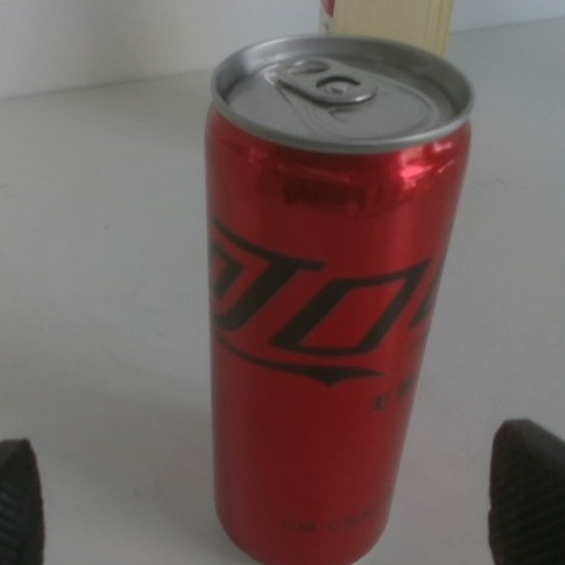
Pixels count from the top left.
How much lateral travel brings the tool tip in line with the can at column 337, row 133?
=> Just about 1.2 centimetres right.
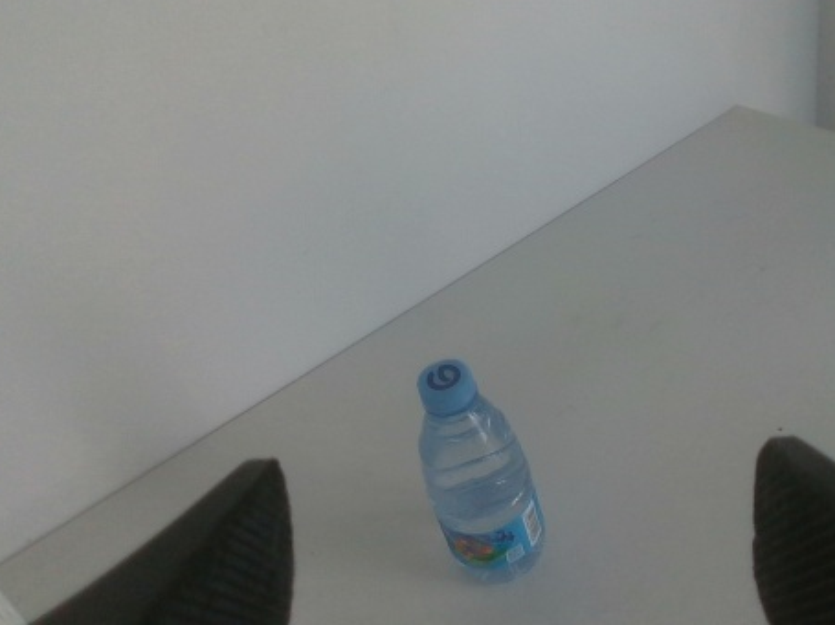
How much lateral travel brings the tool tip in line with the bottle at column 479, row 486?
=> Just about 1.7 centimetres left.
